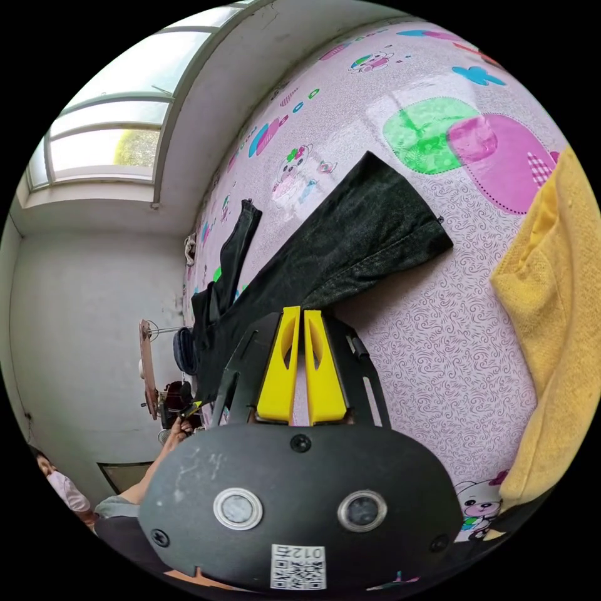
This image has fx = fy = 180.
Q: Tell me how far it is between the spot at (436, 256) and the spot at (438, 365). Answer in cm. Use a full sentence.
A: Between the spot at (436, 256) and the spot at (438, 365), the distance is 9.9 cm.
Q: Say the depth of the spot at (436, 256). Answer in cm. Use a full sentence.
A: Seen from the camera, the spot at (436, 256) lies at a depth of 13.1 cm.
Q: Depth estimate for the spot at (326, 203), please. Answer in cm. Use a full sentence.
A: The spot at (326, 203) lies at roughly 21.5 cm from the camera.
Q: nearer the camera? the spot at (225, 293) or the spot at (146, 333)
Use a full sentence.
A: Of the spot at (225, 293) and the spot at (146, 333), the lower depth value goes to the spot at (225, 293).
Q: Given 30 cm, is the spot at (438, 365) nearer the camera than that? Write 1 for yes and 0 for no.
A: 1
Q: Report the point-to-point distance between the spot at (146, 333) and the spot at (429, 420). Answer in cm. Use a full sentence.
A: The actual distance between the spot at (146, 333) and the spot at (429, 420) is close to 151.6 cm.
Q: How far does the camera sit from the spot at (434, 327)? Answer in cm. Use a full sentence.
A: The depth of the spot at (434, 327) is 13.2 cm.
